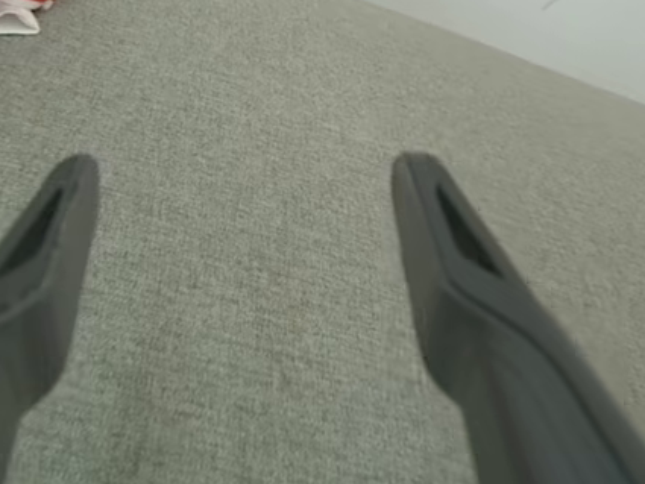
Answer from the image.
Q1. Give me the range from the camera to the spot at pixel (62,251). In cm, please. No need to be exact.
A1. Estimated at 9 cm.

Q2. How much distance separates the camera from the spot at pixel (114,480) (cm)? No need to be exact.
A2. Somewhere near 17 cm.

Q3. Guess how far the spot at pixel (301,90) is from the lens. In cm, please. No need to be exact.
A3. 29 cm, roughly.

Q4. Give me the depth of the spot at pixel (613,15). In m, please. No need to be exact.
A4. 0.62 m.

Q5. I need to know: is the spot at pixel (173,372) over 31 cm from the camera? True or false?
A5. false

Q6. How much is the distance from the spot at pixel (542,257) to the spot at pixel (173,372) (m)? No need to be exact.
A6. Close to 0.15 m.

